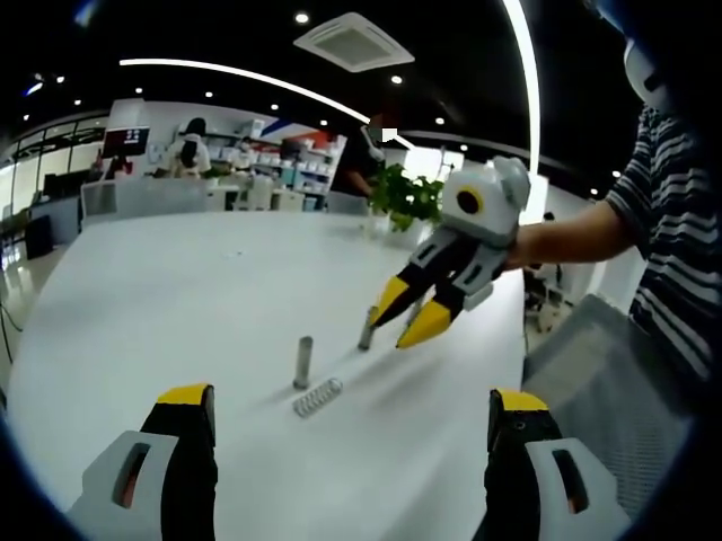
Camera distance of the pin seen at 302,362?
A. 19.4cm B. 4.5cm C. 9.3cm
A.
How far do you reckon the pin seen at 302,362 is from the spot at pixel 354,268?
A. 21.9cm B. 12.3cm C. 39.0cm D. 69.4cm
C.
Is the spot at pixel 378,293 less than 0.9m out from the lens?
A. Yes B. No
A.
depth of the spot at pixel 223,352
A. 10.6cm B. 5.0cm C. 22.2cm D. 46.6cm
C.
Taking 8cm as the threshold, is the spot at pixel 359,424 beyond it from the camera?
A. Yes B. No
A.
